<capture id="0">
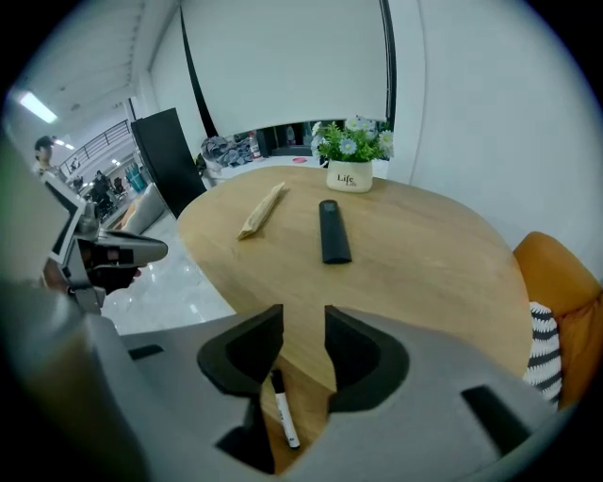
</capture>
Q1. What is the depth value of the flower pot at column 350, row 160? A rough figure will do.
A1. 30 cm

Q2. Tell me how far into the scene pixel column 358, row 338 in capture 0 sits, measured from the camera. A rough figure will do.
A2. 6 cm

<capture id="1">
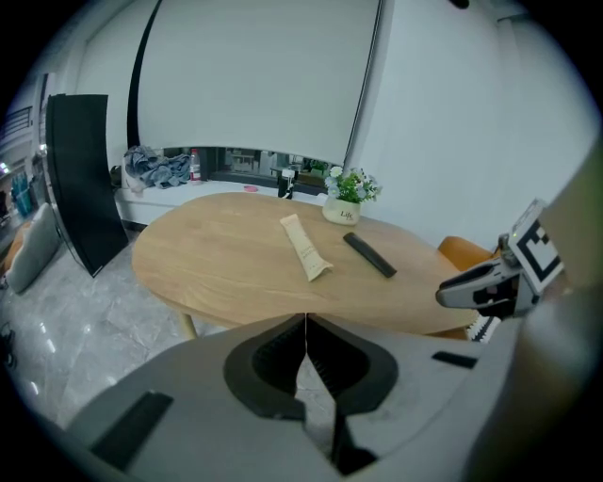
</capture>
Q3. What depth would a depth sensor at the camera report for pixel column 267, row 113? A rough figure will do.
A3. 59 cm

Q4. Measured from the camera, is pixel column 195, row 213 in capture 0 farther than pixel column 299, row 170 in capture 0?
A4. No

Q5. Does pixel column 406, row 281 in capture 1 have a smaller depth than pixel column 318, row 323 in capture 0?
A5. No

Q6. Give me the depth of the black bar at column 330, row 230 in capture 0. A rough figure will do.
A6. 24 cm

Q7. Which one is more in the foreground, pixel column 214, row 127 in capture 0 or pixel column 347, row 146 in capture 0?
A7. Pixel column 347, row 146 in capture 0

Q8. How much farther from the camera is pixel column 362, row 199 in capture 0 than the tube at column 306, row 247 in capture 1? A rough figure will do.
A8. 6 cm

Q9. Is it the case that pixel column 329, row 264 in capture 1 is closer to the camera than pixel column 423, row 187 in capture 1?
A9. Yes

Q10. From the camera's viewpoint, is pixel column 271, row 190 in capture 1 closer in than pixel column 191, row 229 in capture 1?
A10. No

